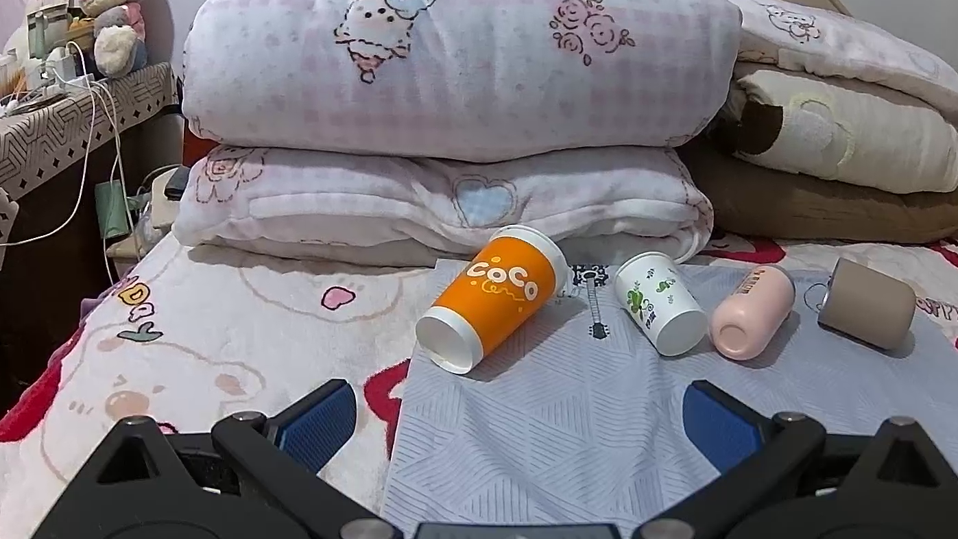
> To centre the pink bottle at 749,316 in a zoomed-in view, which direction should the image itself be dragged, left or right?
Left
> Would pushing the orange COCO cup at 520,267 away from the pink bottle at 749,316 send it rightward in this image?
No
